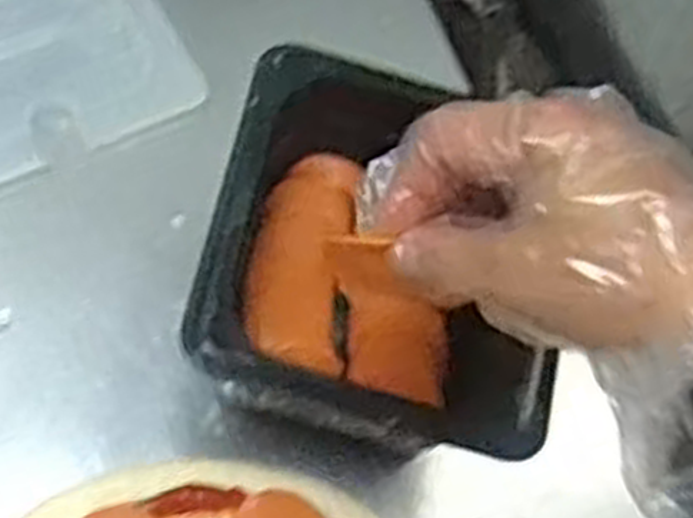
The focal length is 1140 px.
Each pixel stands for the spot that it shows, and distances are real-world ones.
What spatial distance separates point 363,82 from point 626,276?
0.726ft

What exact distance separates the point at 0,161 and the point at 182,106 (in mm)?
104

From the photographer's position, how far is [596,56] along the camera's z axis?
27.60 inches

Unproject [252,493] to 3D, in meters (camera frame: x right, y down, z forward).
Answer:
(-0.043, 0.108, 0.518)

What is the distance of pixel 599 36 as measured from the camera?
2.292ft

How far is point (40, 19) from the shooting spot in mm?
625

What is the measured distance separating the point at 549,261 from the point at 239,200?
0.584 feet

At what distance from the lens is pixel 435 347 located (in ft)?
1.83

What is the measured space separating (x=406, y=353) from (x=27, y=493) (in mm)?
195

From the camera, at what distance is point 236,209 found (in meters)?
0.51

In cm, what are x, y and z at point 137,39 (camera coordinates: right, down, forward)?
(-11.6, -12.1, 63.3)

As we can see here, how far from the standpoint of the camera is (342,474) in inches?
22.05

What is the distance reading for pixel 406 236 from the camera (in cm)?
42.7

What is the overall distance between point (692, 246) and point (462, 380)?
216mm

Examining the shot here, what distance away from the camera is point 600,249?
368 mm

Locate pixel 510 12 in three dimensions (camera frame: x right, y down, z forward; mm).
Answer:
(98, -149, 740)

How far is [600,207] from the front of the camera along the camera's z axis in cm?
36.6
